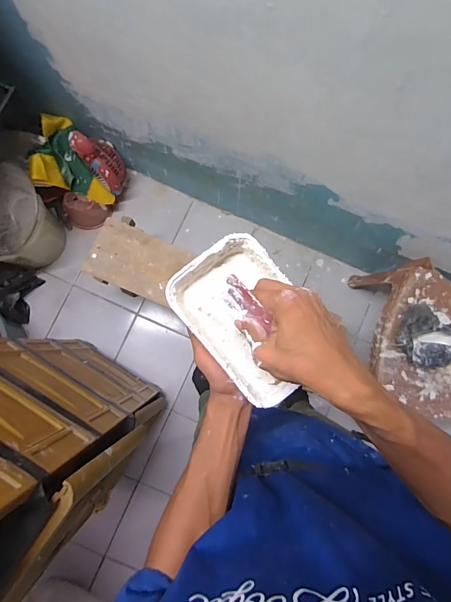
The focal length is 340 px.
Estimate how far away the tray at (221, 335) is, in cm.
38.2
